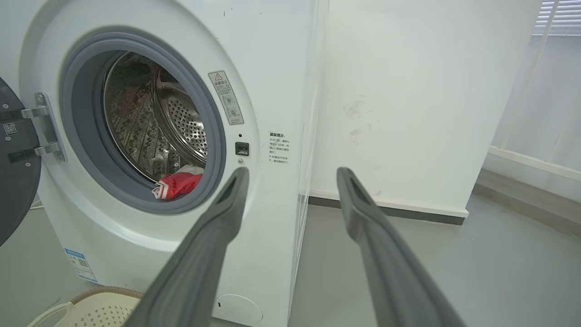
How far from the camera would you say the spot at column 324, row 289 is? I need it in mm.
The camera is 674 millimeters from the spot at column 324, row 289.
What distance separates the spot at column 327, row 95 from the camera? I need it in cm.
I'd say 88.6 centimeters.
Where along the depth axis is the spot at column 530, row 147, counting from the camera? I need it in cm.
115.5 centimeters, roughly.
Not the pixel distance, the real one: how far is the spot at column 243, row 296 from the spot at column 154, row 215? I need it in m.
About 0.263 meters apart.
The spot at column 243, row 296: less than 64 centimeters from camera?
yes
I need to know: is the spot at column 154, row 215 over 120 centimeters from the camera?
no
